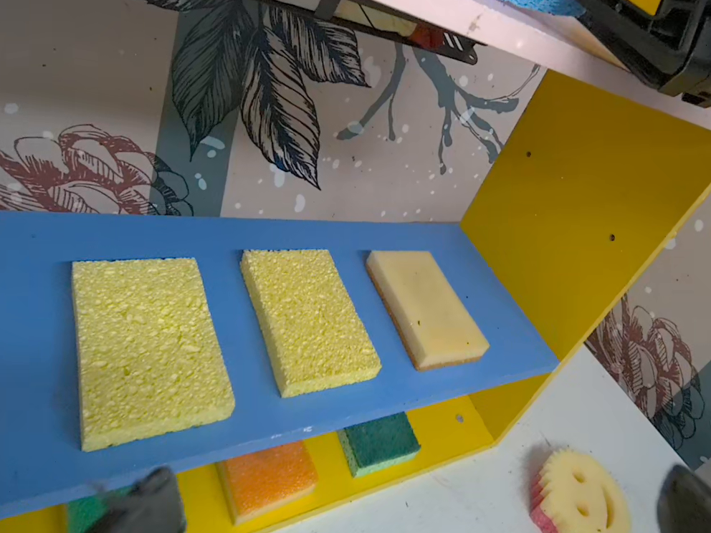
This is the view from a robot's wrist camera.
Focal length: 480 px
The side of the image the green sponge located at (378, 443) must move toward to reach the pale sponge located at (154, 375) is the left.
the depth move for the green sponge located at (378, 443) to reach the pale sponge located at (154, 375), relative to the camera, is closer
